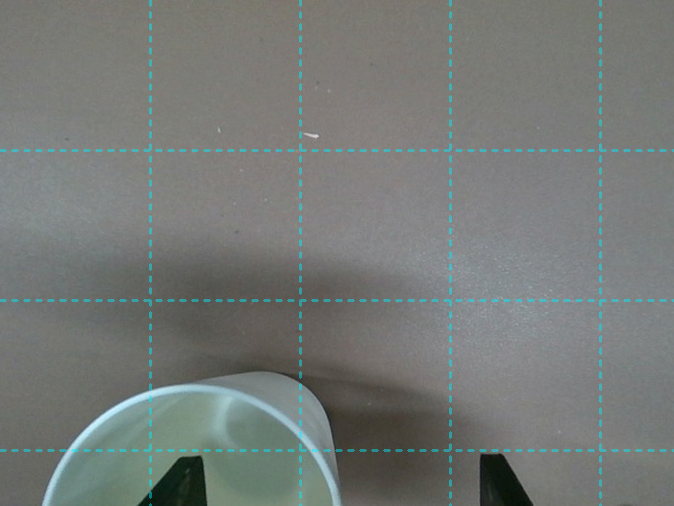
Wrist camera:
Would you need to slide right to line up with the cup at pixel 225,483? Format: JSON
{"answer": false}
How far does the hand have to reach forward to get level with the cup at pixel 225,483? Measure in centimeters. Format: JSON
{"answer_cm": 2.7}
